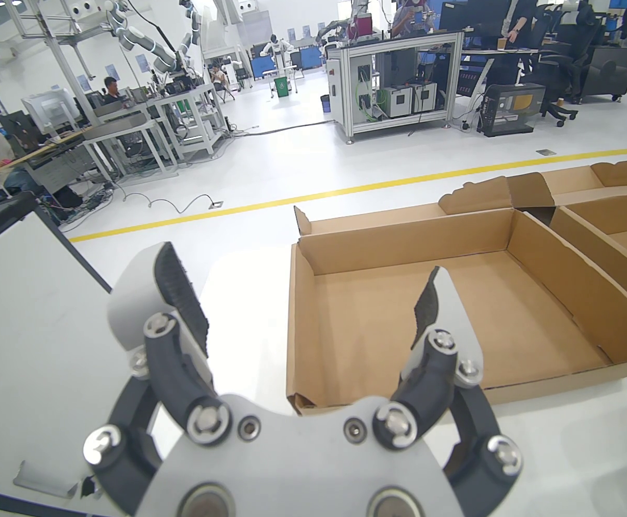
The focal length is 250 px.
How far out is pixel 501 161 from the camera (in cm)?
216.1

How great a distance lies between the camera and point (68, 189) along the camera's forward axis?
9.294 ft

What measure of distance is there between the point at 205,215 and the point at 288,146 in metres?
1.581

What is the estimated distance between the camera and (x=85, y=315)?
43.4 cm

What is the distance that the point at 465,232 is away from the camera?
365 mm

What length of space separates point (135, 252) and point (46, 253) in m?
1.839

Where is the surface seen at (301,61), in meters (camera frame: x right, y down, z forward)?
(-0.282, -4.645, 5.644)

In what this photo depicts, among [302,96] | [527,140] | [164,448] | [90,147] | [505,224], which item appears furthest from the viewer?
[302,96]

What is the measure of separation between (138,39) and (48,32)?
136.8 cm

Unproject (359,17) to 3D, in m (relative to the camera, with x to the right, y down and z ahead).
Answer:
(0.490, -2.534, 2.476)

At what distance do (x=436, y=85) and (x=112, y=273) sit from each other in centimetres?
365.1

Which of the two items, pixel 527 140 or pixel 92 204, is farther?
pixel 92 204

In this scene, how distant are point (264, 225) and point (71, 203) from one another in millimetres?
2845

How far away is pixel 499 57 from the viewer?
238.0cm

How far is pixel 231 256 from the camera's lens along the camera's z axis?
0.464 metres

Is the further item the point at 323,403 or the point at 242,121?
the point at 242,121

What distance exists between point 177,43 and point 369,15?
2991mm

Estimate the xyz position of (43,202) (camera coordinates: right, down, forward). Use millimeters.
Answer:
(-3021, -623, 2463)

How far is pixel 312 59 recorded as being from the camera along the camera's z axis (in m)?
5.620

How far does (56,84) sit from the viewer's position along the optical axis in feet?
10.378

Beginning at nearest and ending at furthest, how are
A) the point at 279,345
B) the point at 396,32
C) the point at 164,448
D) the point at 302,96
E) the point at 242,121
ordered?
the point at 164,448, the point at 279,345, the point at 396,32, the point at 242,121, the point at 302,96

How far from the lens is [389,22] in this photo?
9.556ft

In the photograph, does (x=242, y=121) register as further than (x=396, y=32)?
Yes
